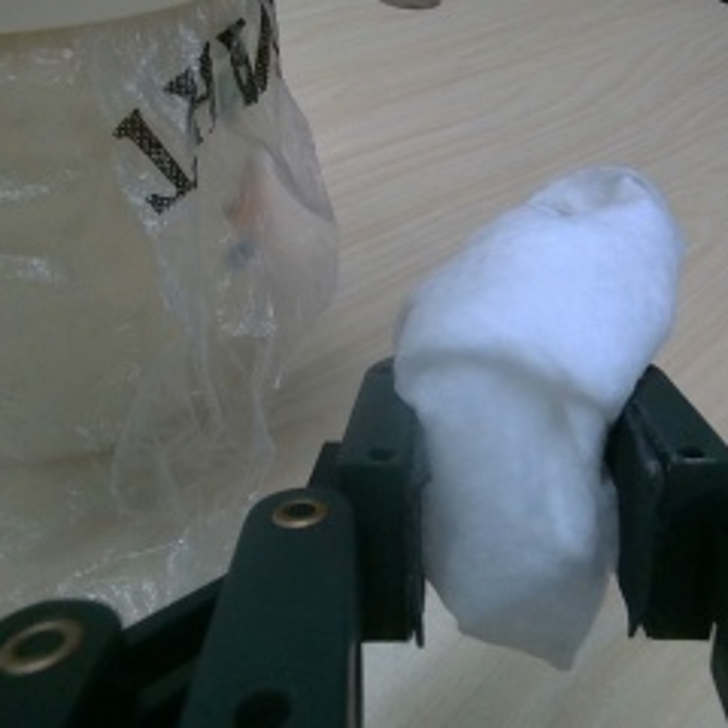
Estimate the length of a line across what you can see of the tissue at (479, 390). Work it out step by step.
Physical size: about 2.9 cm
Edges: (395, 371), (607, 421)
Size in the image = sqrt((607 - 395)^2 + (421 - 371)^2) = 218 px
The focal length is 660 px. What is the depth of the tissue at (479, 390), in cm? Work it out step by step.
Depth = focal length * physical size / size in the image = 660 * 2.9 / 218 = 8.8 cm
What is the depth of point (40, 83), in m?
0.11
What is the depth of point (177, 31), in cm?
12.6
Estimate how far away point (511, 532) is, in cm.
8.5
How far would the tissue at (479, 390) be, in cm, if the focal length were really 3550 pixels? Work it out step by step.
Depth = focal length * physical size / size in the image = 3550 * 2.9 / 218 = 47.2 cm
